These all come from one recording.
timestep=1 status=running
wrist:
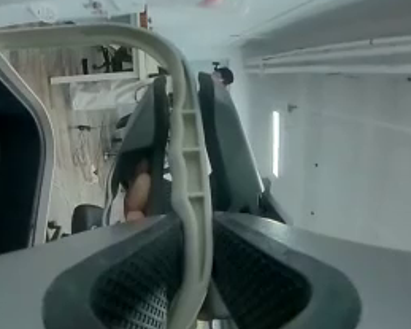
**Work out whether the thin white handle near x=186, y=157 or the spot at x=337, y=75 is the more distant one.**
The more distant is the spot at x=337, y=75.

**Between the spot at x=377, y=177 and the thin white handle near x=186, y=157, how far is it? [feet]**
Approximately 10.6 ft.

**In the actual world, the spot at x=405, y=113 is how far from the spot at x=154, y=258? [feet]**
It comes to 9.6 ft.

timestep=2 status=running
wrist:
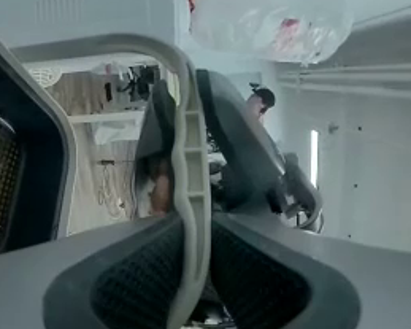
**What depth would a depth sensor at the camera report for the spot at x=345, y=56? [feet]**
Roughly 8.1 ft.

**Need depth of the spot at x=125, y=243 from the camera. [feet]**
Approximately 0.3 ft.

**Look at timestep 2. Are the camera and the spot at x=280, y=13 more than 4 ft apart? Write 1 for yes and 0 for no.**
0

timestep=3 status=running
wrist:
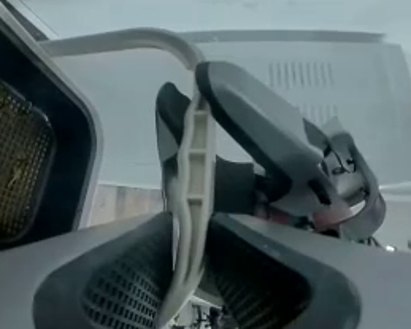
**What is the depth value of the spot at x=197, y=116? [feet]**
That's 0.4 ft.

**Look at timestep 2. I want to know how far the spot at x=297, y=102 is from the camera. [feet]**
Roughly 13.7 ft from the viewpoint.

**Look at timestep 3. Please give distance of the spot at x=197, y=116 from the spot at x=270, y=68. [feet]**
Looks like 1.1 ft.

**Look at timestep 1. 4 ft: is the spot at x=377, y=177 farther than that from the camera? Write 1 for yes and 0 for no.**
1

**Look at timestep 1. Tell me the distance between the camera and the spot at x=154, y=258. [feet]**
0.3 ft.

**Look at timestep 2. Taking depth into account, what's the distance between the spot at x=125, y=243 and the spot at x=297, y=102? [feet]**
Looks like 15.0 ft.

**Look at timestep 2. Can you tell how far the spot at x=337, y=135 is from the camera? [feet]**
Around 11.3 ft.

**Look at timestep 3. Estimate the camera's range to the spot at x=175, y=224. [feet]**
0.4 ft, roughly.

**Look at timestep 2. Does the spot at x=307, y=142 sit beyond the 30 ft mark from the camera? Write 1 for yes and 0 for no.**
0

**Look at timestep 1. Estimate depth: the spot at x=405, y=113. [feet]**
Roughly 6.8 ft.

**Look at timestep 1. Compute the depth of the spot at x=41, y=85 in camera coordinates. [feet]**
Roughly 4.8 ft from the viewpoint.

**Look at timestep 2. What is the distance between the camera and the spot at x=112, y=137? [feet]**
Approximately 6.3 ft.

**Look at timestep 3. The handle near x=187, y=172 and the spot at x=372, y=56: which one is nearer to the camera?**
The closer one is the handle near x=187, y=172.

